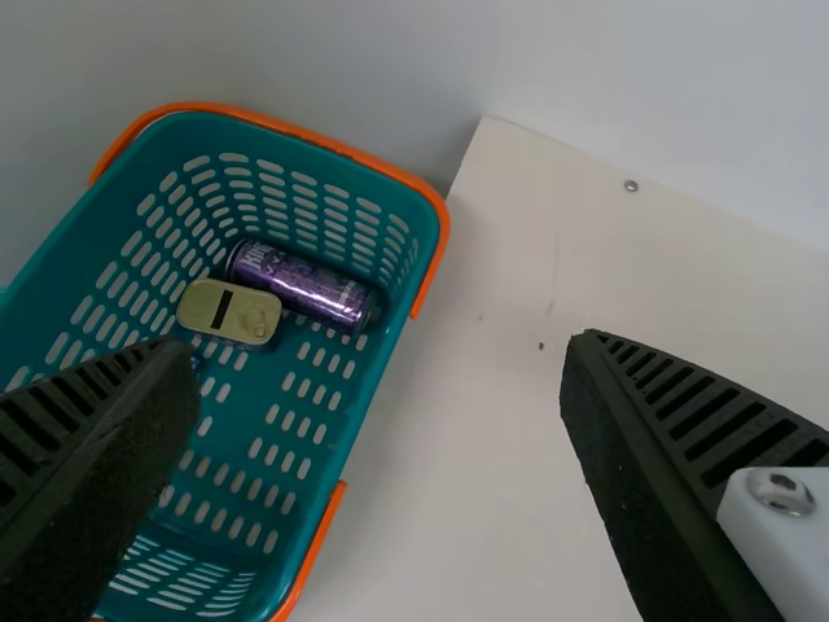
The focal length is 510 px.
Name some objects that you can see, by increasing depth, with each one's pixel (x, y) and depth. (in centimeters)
1. teal plastic basket: [236, 533], 47.9 cm
2. purple can: [330, 298], 52.0 cm

